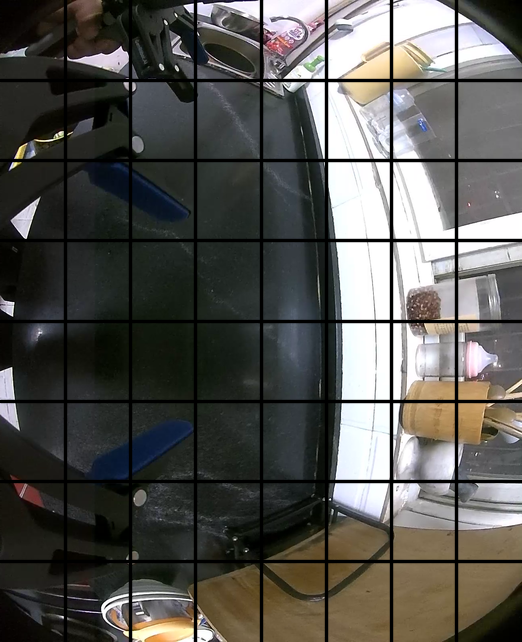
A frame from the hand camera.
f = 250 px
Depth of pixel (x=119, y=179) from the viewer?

65 millimeters

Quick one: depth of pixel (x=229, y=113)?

398 millimeters

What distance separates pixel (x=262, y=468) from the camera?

373 millimeters

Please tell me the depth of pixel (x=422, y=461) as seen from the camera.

287 millimeters

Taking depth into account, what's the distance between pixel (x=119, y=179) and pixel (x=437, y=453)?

459 millimeters

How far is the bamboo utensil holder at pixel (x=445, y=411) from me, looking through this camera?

262 millimeters

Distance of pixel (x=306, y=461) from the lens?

429 millimeters

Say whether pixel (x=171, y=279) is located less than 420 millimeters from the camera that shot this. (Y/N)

Y

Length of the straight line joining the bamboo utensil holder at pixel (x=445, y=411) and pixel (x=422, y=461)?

100 millimeters

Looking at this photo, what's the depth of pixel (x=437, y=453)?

268 millimeters

